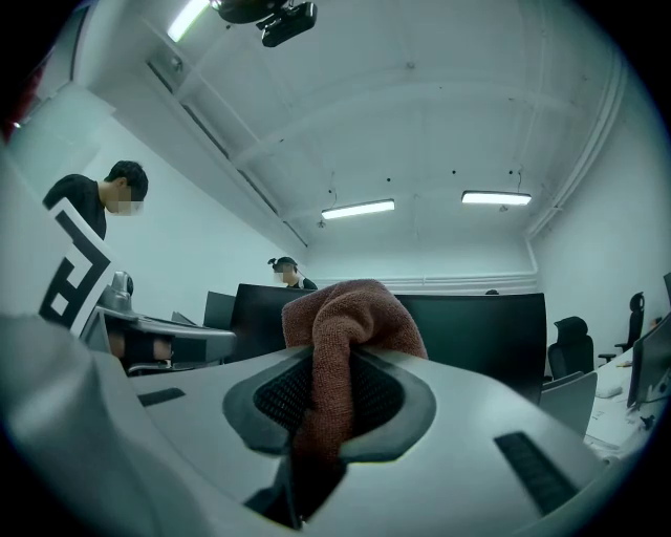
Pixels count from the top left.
(1) Say whether the spot at (266,207) is located less than 1 metre from the camera that shot this. Reply YES or NO.
Solution: NO
(2) Give a pixel on the nubbly terry cloth, and its distance along the optical axis in meters.
Solution: (351,314), 0.10 metres
